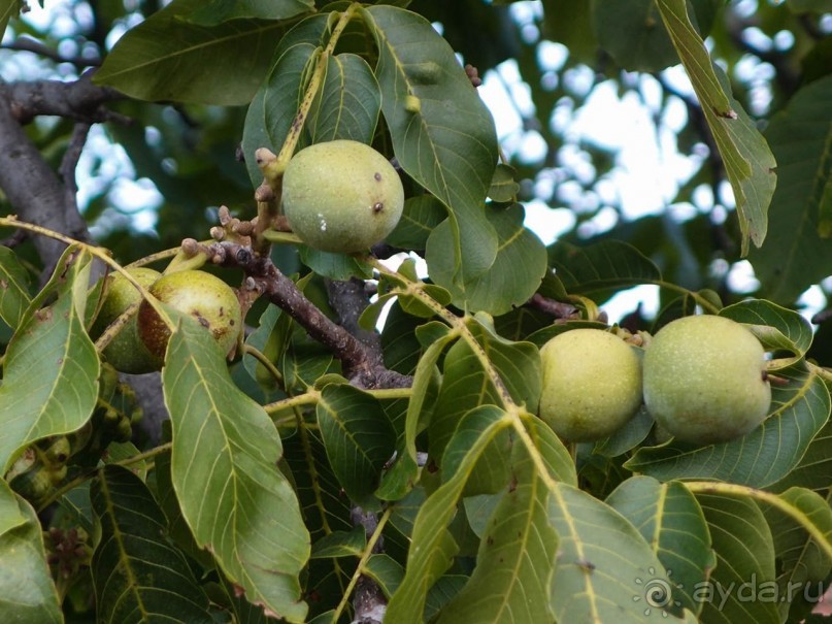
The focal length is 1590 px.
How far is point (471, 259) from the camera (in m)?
0.68
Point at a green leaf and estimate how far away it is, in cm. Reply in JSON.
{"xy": [438, 519], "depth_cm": 56.7}
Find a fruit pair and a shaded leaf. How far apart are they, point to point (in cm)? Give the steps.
Fruit pair: pixel (668, 382), depth: about 62.2 cm
Shaded leaf: pixel (232, 474), depth: about 58.5 cm
Gap across the image: about 17.0 cm
Depth gap = 62.2 - 58.5 = 3.7 cm
Total distance = sqrt(gap across the image^2 + depth gap^2) = sqrt(17.0^2 + 3.7^2) = 17.4 cm
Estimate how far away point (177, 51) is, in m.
0.81
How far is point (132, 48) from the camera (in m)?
0.80
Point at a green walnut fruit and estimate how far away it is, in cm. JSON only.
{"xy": [706, 380], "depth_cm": 61.7}
